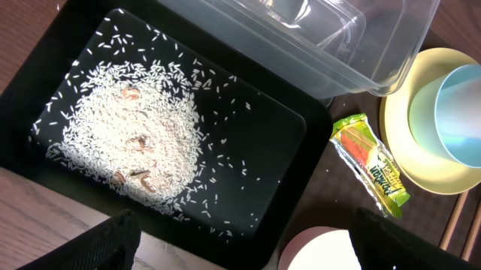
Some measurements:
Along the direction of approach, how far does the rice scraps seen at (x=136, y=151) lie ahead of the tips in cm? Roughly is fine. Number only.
15
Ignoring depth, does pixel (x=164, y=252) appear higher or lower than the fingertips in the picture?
lower
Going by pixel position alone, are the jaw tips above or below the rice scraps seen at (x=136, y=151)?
below
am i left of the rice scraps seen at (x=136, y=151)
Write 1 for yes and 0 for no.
0
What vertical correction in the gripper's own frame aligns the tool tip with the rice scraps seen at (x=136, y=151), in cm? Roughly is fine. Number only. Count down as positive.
5
